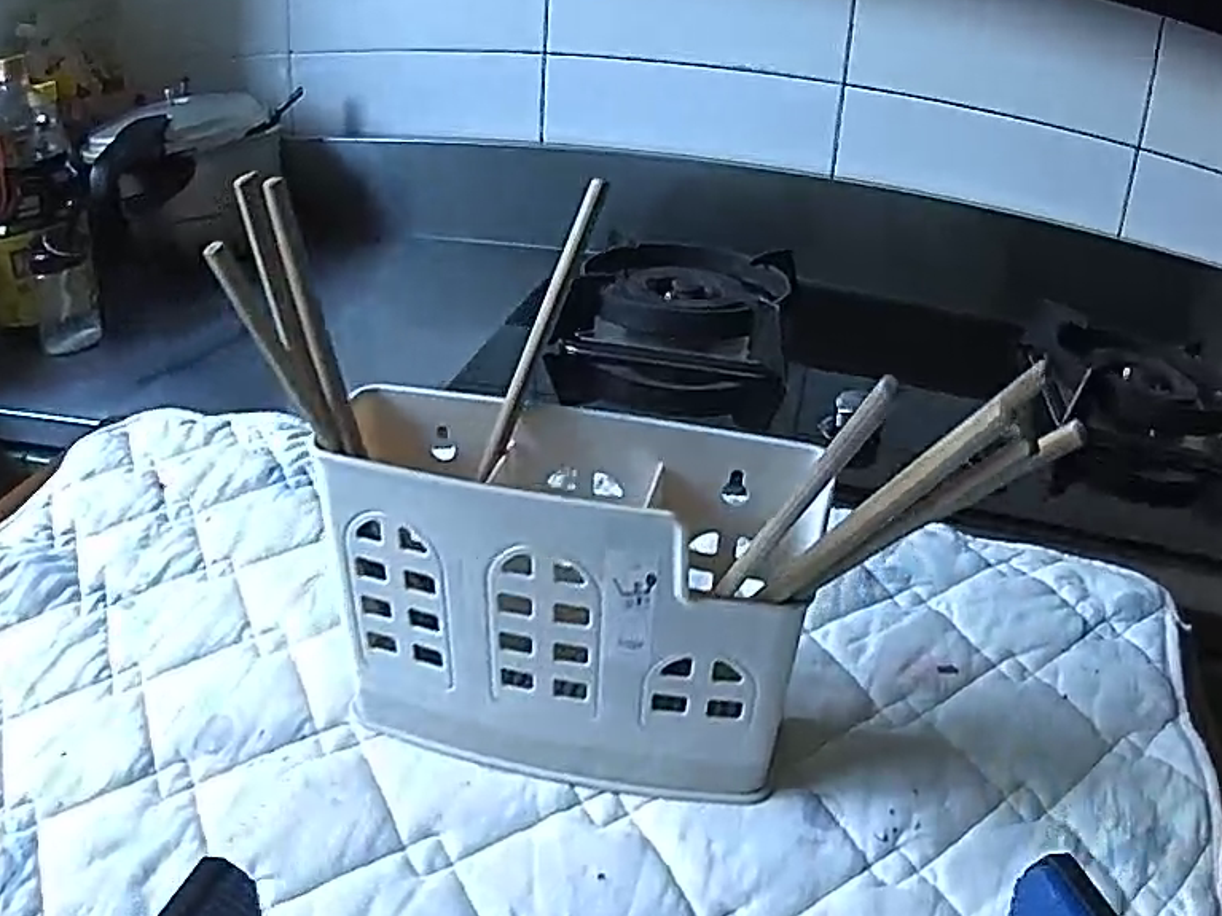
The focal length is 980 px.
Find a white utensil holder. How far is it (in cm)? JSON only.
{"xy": [537, 625], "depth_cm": 37.1}
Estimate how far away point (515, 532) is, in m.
0.35
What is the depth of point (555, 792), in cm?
41.3
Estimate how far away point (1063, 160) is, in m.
0.90
